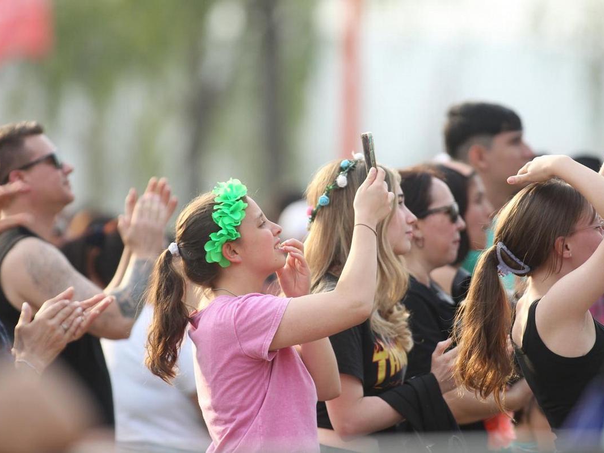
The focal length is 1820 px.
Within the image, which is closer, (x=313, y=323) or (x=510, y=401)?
(x=313, y=323)

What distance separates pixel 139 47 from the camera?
139 ft

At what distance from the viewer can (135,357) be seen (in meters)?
9.41

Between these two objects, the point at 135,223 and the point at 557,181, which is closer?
the point at 557,181

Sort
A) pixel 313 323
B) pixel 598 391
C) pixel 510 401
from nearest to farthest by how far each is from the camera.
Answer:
pixel 598 391
pixel 313 323
pixel 510 401

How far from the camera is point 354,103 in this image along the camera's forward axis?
3441cm

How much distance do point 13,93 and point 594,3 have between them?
14.9 metres

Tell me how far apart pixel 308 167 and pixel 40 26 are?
11.4m

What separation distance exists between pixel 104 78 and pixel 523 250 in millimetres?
36788

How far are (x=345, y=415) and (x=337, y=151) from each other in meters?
37.5

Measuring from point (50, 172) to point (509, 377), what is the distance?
131 inches

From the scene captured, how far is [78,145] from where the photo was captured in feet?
146

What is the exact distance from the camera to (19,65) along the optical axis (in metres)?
42.3

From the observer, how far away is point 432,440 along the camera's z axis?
706cm

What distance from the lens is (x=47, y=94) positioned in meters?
42.0

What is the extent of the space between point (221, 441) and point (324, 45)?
3733 centimetres

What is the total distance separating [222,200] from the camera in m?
6.50

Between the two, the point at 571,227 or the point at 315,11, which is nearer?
the point at 571,227

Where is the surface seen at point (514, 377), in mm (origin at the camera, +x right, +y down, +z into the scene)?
(852, 606, 7319)

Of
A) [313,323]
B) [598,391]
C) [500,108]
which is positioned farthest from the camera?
[500,108]

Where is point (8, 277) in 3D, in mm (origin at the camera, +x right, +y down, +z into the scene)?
(-1325, 229, 8208)

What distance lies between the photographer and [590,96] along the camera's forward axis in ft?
107

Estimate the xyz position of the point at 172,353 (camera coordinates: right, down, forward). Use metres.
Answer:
(-0.46, 0.45, 6.48)
